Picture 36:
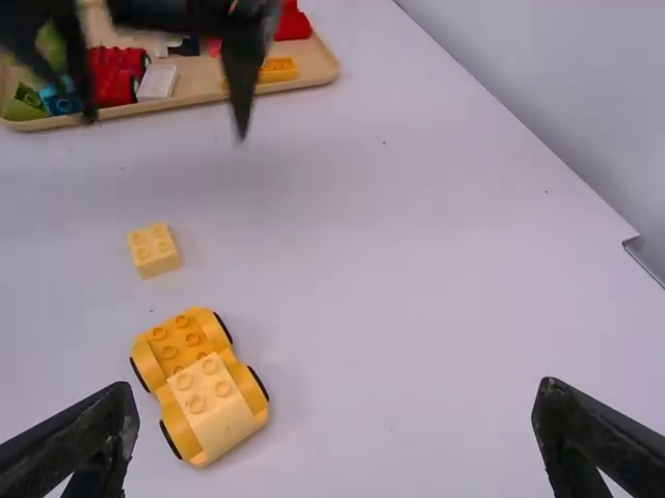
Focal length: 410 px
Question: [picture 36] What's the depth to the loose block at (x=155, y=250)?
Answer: 31.2 cm

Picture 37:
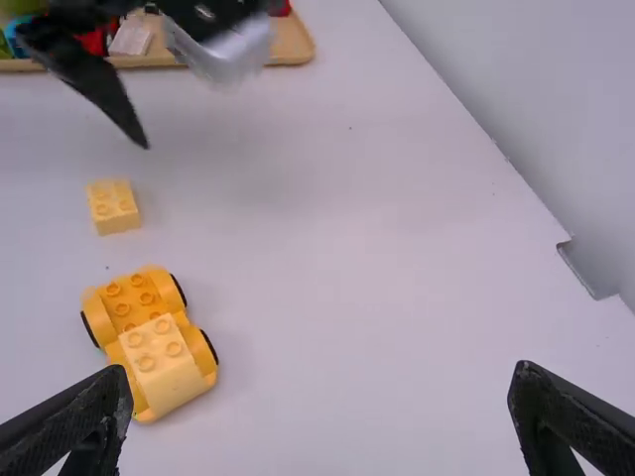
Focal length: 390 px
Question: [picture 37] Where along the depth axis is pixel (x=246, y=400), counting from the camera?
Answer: 25.6 cm

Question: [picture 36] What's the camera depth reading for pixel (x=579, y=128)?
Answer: 44.8 cm

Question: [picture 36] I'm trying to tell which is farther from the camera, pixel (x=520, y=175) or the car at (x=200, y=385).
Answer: pixel (x=520, y=175)

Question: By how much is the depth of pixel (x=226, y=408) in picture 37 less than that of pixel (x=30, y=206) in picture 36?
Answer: 10.2 cm

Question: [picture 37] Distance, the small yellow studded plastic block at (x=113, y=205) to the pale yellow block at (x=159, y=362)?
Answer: 14.1 cm

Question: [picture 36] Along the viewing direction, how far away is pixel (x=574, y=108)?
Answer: 44.8 cm

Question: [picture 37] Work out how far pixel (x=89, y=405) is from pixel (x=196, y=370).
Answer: 15.7 cm

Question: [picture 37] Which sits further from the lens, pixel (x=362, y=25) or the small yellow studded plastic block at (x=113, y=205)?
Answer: pixel (x=362, y=25)

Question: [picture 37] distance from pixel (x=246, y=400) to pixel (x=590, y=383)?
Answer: 27.6 cm

